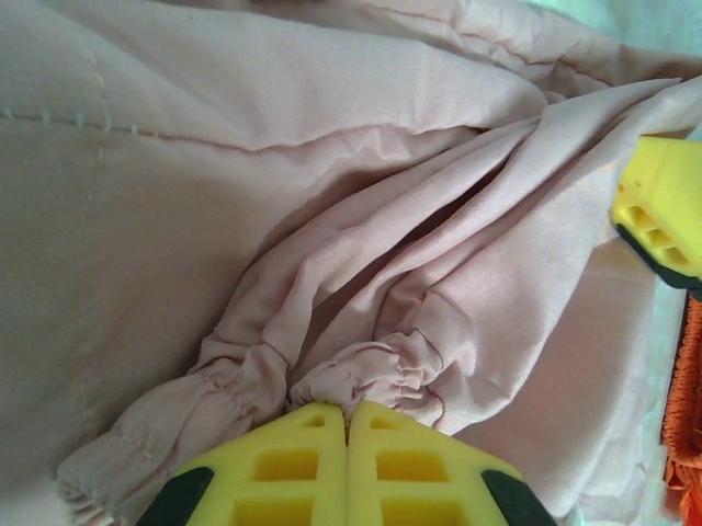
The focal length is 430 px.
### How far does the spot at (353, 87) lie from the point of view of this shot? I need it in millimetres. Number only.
109

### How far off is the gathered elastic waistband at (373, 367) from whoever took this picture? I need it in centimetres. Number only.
9.7

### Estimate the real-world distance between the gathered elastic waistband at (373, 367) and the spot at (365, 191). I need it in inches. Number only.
1.9

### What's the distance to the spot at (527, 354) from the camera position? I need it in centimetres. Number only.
12.1

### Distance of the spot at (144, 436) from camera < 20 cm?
yep

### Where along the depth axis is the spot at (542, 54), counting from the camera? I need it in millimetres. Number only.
169

